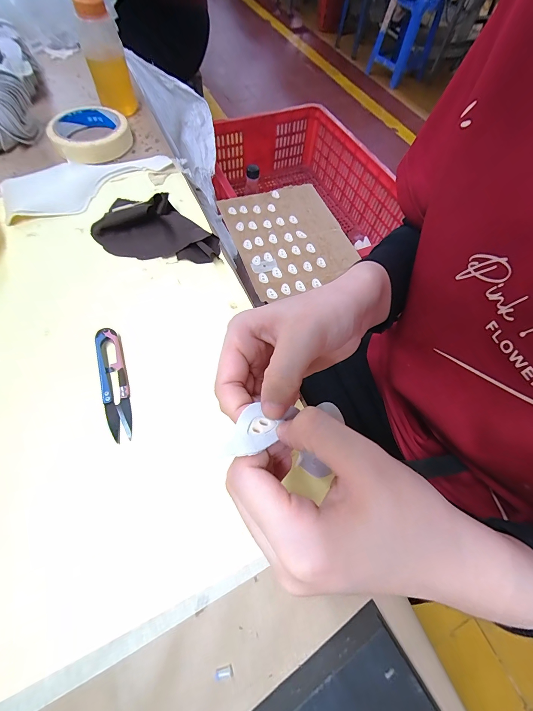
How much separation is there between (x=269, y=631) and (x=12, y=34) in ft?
2.551

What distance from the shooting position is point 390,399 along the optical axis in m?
0.366

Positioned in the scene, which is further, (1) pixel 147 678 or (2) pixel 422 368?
(2) pixel 422 368

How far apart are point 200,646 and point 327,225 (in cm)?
68.1

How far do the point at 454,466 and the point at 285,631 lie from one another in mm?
214

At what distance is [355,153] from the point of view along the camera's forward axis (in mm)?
830

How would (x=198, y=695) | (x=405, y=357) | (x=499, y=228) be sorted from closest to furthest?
(x=198, y=695) < (x=499, y=228) < (x=405, y=357)

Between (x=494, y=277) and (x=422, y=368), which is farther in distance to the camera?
(x=422, y=368)

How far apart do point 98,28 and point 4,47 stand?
0.146m

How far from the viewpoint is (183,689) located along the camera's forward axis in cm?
17.0

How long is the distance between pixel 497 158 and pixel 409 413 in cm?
25.4

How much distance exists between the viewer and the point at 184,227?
1.044 feet

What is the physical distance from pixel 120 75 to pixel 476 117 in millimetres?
508

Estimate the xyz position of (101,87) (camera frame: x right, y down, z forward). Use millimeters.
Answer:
(-254, -413, 453)

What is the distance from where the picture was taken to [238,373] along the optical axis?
0.580 ft

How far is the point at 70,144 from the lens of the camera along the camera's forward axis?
1.169ft

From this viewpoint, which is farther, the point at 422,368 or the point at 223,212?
the point at 223,212

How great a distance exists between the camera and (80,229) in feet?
1.073

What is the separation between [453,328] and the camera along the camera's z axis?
24.9 cm

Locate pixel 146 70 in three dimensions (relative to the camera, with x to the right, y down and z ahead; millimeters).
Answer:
(-235, -561, 579)

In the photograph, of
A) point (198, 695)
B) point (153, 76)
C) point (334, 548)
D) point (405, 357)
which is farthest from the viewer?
point (153, 76)

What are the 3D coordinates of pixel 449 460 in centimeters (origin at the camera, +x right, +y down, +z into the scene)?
(18.3, 10.4, 29.3)

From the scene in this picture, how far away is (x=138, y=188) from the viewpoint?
1.184 feet
